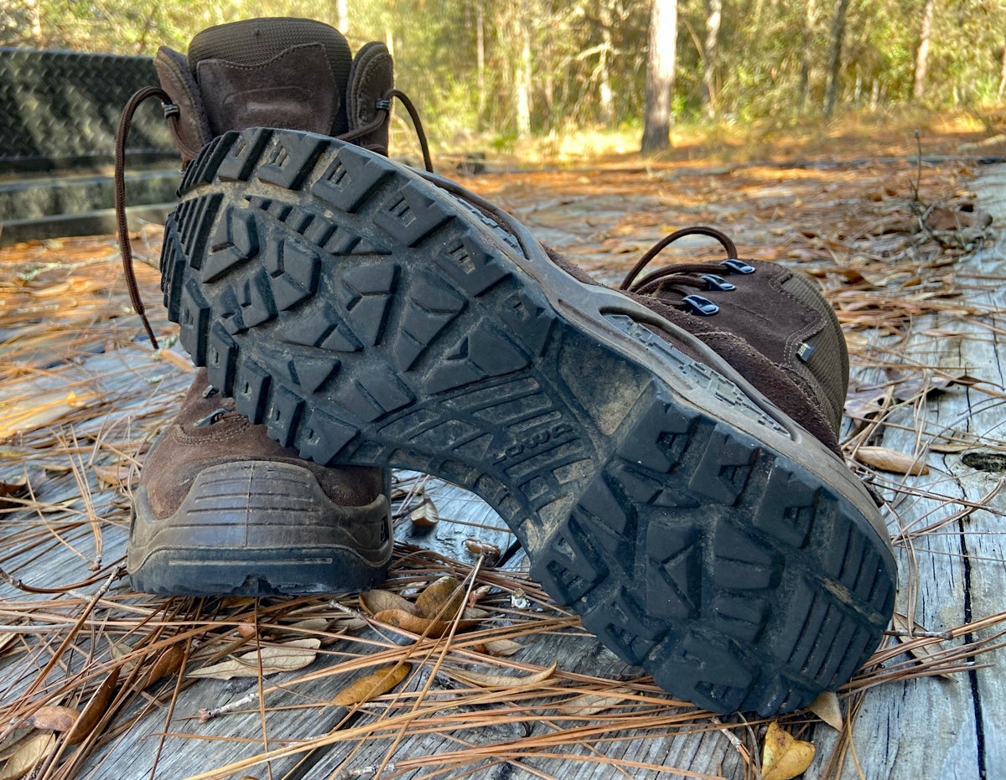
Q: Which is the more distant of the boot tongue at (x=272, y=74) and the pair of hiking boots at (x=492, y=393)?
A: the boot tongue
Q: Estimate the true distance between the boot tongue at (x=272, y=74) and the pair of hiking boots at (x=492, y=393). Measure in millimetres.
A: 218mm
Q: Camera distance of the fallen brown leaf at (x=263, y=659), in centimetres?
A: 43.4cm
